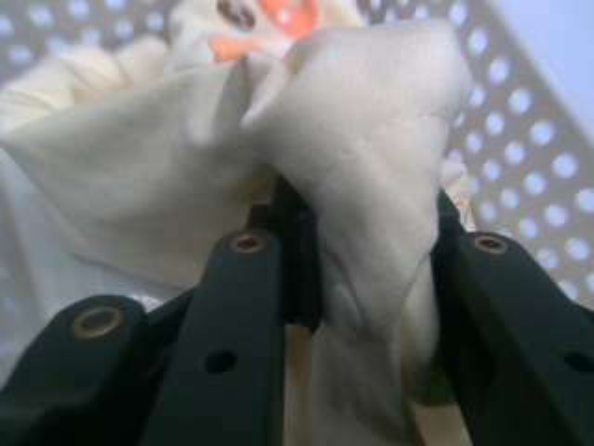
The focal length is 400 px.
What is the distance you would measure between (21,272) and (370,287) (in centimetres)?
17.2

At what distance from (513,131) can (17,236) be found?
22.2 cm

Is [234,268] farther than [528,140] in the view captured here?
No

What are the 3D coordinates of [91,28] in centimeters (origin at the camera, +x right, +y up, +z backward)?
(-10.0, 9.5, -20.2)

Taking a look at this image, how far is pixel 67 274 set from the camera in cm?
18.6

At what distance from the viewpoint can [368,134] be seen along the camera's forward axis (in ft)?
0.257

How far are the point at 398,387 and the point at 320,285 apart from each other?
1.04 inches

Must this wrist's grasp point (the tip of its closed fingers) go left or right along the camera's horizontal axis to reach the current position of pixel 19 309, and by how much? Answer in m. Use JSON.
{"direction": "left", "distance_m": 0.125}

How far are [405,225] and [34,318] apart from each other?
0.566ft

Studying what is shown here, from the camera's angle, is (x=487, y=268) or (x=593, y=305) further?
(x=593, y=305)

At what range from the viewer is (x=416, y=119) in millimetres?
78

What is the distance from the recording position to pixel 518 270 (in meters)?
0.072

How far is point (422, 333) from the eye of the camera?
76 mm

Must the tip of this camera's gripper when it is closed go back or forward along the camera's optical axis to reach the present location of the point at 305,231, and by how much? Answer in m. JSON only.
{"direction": "back", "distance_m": 0.020}

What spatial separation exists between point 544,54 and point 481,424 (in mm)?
283

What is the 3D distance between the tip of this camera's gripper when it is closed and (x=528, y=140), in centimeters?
9.7

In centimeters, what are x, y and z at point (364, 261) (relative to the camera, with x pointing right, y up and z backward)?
(1.3, -0.7, -7.8)

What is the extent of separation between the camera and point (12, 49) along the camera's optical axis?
191 millimetres

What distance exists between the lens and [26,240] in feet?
0.625

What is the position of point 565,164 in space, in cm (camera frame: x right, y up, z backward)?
(10.0, 2.2, -14.3)

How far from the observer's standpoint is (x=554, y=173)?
149 mm

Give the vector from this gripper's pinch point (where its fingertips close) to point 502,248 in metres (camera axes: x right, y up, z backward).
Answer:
(0.030, -0.010, 0.029)

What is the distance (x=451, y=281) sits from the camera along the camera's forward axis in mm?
81

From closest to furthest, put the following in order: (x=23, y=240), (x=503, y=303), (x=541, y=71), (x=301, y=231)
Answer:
(x=503, y=303) → (x=301, y=231) → (x=541, y=71) → (x=23, y=240)

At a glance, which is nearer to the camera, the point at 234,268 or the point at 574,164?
the point at 234,268

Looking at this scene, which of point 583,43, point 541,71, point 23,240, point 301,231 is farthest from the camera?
point 583,43

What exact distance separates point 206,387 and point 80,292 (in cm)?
15.7
